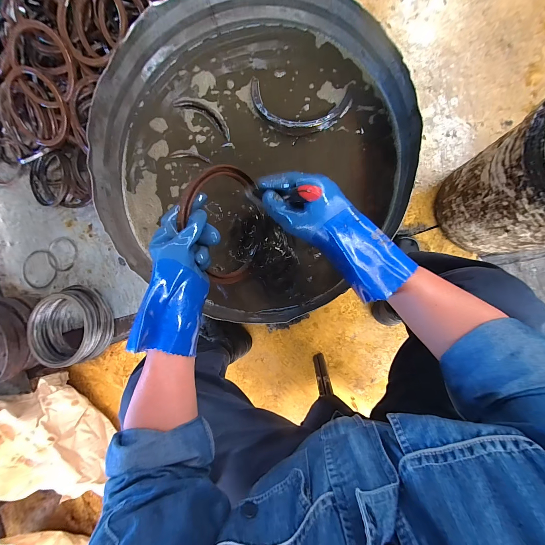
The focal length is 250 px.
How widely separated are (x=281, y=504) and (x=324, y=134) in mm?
548

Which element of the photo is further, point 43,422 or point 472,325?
point 43,422

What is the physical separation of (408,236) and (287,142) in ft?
1.467

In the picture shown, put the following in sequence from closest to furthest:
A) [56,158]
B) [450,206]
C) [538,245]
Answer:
1. [538,245]
2. [450,206]
3. [56,158]

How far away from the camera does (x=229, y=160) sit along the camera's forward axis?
1.642ft

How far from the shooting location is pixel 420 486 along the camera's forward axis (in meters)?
0.185

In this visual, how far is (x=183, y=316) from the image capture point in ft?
1.078

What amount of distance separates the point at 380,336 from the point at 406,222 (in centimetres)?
33.9

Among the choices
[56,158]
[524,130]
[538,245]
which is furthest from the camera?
[56,158]

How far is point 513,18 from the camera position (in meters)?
0.708

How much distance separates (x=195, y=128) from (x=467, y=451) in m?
0.612

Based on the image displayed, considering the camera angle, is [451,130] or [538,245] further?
[451,130]

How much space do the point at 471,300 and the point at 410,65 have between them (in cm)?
83.2

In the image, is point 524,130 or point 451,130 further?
point 451,130

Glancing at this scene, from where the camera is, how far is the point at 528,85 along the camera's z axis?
0.697 m

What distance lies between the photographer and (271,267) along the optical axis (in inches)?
19.08

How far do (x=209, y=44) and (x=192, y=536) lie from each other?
760 mm

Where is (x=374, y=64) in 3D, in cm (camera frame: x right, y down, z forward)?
(18.2, -36.9, 44.8)

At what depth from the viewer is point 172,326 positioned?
1.044 ft

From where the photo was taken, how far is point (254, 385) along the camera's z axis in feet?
2.642

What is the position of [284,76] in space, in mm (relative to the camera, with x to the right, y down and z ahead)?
(24, -383, 492)

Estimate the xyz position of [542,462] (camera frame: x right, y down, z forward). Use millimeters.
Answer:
(183, 129, 171)

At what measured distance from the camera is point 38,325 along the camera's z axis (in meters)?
0.755
